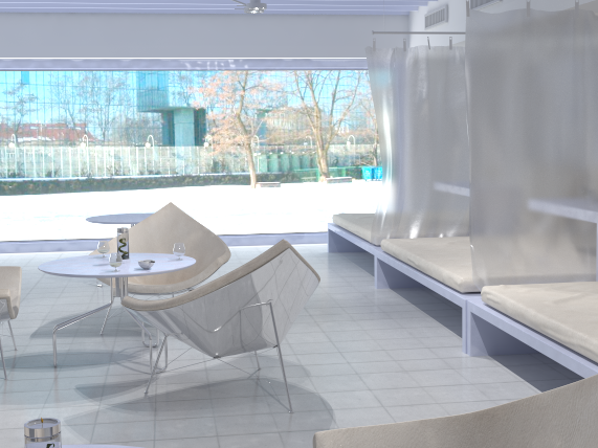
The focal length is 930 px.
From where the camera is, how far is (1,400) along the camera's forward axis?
4327mm

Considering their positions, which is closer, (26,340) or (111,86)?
(26,340)

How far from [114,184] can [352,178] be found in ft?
9.74

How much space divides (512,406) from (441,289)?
3.21m

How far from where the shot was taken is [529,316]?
422cm

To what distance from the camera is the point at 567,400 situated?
217 cm

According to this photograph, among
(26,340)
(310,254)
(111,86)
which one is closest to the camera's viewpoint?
(26,340)

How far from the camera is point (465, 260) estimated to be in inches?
229

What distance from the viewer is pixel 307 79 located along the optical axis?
11600 mm

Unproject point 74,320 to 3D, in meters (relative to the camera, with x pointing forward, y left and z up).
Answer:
(4.91, 1.18, -0.51)

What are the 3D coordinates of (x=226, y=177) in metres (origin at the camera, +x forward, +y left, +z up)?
(11.58, 0.90, 0.58)

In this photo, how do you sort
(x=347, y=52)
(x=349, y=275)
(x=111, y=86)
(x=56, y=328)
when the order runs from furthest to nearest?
(x=111, y=86)
(x=347, y=52)
(x=349, y=275)
(x=56, y=328)

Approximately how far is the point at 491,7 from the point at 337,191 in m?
4.70

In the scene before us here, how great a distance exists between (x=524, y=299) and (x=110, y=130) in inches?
307

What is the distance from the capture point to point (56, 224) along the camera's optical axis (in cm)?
1134

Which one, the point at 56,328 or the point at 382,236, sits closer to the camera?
the point at 56,328

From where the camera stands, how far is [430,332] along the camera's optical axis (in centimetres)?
563

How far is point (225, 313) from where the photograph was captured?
406cm

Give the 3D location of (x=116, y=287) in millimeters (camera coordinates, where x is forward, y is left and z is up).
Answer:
(4969, 971, -337)

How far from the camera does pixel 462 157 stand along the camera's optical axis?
23.8 ft

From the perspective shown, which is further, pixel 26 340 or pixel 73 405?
pixel 26 340

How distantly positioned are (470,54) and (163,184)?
278 inches

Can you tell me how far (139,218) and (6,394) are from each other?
129 inches
